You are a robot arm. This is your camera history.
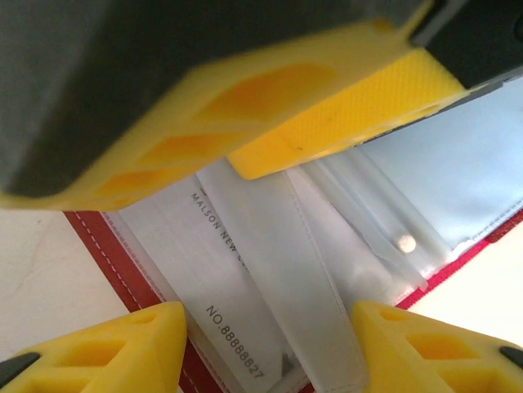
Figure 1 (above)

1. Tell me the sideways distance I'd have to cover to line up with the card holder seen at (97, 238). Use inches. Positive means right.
-2.3
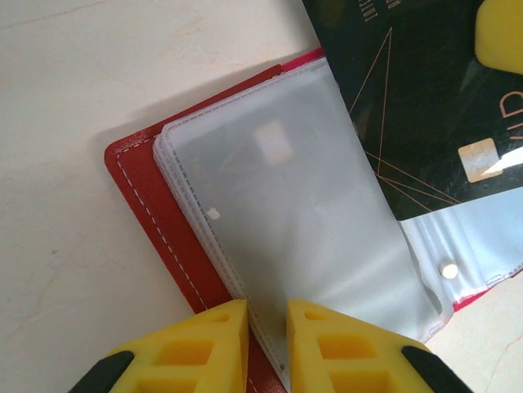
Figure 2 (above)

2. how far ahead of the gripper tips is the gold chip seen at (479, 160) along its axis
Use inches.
0.5
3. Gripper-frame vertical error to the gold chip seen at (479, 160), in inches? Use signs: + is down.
-1.7
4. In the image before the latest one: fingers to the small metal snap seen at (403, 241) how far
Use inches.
1.9
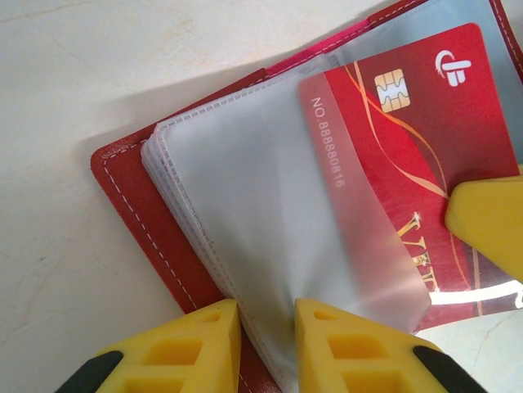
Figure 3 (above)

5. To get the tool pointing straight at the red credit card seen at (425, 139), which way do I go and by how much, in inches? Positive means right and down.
[+1.8, -1.8]
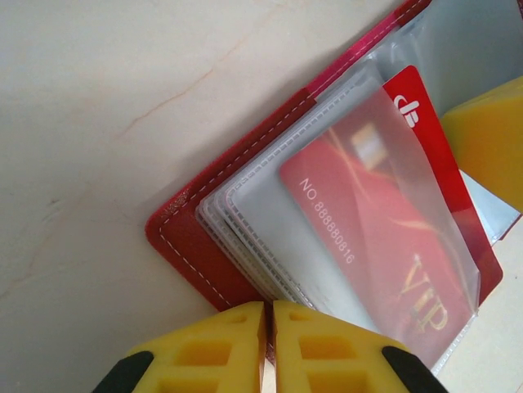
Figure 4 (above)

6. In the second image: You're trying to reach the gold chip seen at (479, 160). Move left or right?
right
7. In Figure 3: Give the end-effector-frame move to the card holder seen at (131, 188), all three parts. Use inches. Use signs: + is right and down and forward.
[-1.5, -1.4, +0.4]
